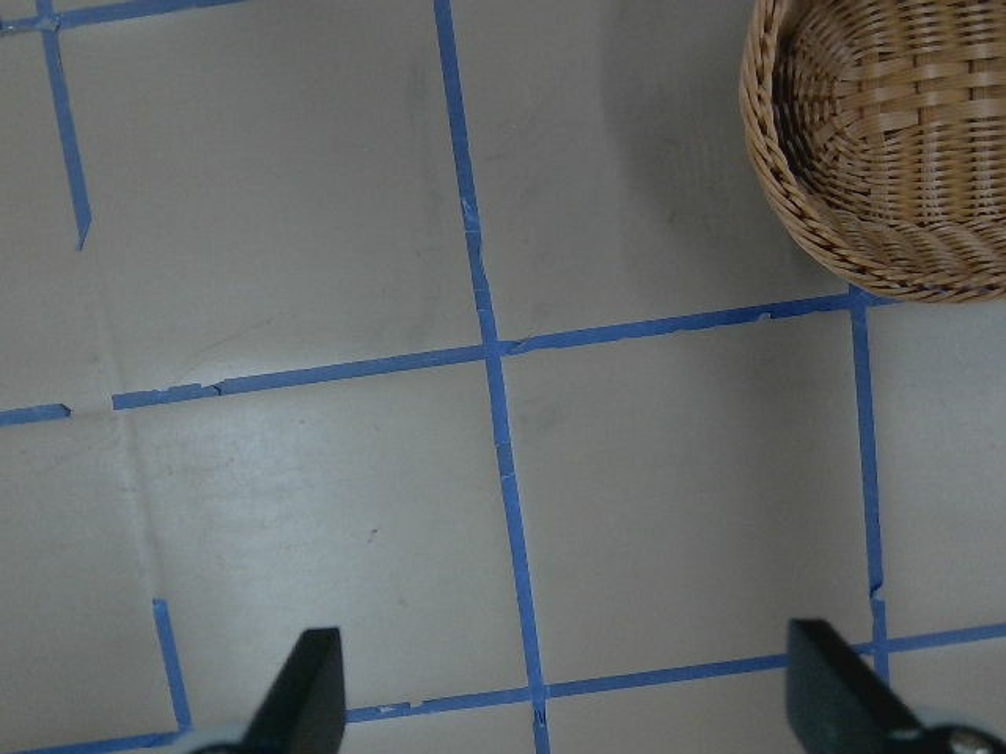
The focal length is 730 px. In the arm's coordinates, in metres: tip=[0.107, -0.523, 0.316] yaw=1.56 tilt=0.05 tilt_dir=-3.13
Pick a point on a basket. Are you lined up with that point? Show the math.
Basket: at (874, 101)
Spot straight below the gripper: (527, 434)
Error right in the picture ≈ 0.212 m
Error up in the picture ≈ 0.198 m
Picture right, in the arm's axes = (cos(yaw), sin(yaw)) = (cos(1.56), sin(1.56)) = (0.011, 1.000)
Picture up, in the arm's axes = (-sin(yaw), cos(yaw)) = (-1.000, 0.011)
Move = error right * picture right + error up * picture up = 0.212 * (0.011, 1.000) + 0.198 * (-1.000, 0.011) = (-0.196, 0.214) m
Goal = tip + move = (0.107, -0.523) + (-0.196, 0.214) = (-0.089, -0.309) m
Distance to move = sqrt((-0.196)^2 + 0.214^2) = 0.290 m
Lined up (within 0.02 m)? 0.290 >= 0.02, so no
